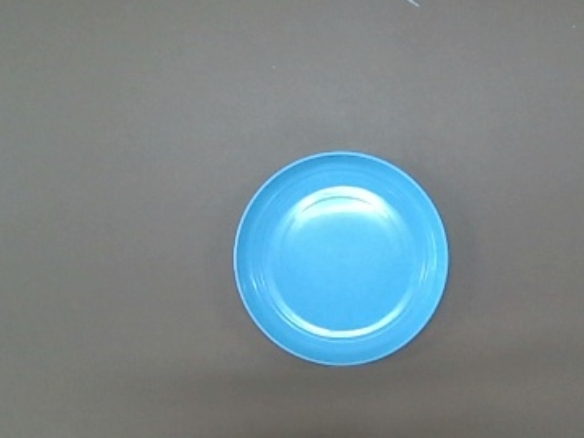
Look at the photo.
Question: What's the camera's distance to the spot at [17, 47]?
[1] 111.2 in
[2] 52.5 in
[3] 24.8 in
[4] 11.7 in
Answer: 3

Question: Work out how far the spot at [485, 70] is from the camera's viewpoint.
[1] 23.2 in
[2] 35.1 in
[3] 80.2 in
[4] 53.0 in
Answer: 1

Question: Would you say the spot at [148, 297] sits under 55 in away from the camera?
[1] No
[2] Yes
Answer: 2

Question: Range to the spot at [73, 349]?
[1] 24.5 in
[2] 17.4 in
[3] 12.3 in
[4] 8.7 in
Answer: 1

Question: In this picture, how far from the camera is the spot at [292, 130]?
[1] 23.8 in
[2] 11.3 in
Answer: 1

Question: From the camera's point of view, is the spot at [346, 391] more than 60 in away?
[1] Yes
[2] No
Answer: 2

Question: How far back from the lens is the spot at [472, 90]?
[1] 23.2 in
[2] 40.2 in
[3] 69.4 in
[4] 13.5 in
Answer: 1

